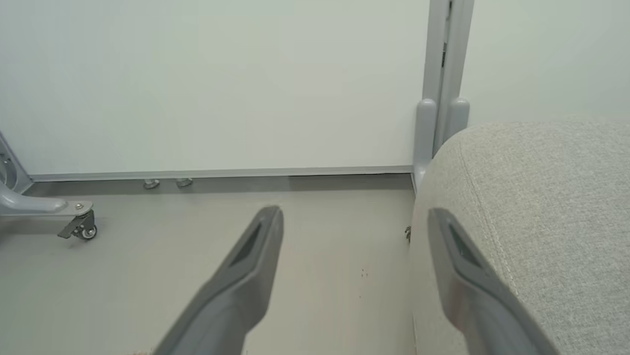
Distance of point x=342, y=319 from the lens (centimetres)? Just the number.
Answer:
60.3
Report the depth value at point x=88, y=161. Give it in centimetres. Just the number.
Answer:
89.5
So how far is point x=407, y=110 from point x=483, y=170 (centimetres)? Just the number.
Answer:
42.3
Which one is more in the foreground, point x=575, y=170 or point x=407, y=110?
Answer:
point x=575, y=170
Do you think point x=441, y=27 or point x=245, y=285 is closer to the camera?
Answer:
point x=245, y=285
